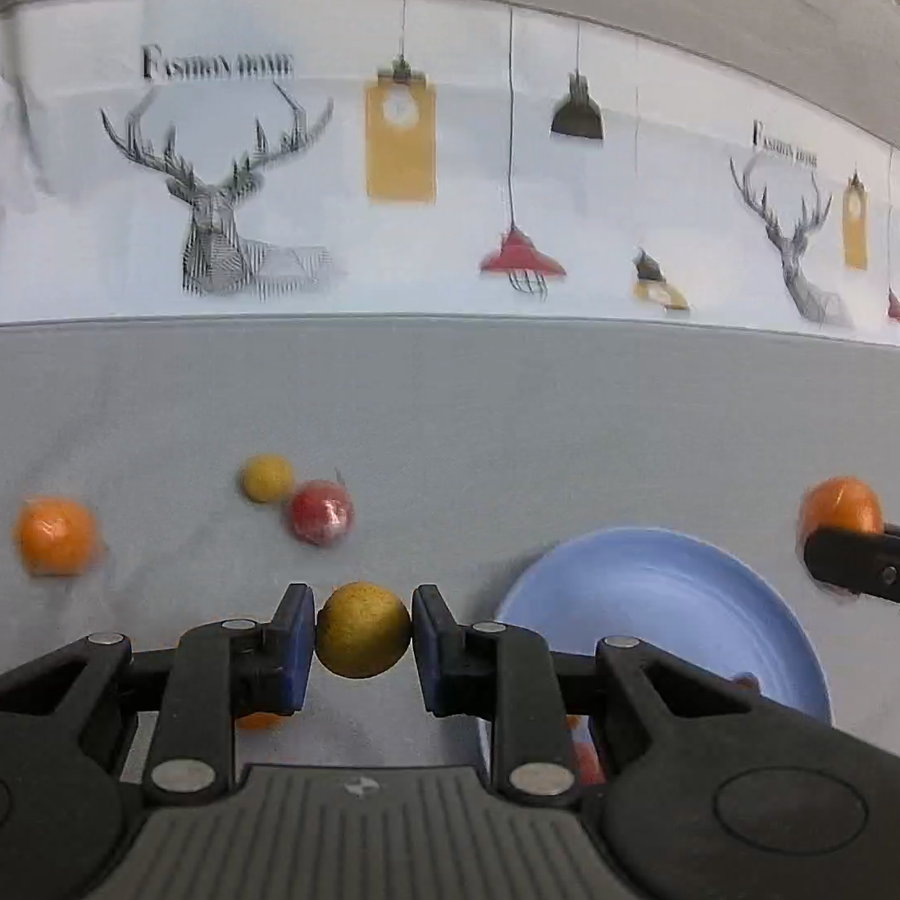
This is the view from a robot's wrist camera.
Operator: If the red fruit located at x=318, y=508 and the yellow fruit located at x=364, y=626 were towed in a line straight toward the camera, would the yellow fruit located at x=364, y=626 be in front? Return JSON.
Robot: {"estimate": "yes"}
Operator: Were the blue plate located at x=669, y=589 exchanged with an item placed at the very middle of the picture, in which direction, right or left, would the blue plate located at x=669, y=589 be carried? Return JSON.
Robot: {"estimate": "left"}
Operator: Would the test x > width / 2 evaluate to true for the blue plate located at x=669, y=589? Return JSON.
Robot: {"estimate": "yes"}
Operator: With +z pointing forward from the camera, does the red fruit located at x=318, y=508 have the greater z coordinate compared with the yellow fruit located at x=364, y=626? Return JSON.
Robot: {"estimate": "yes"}
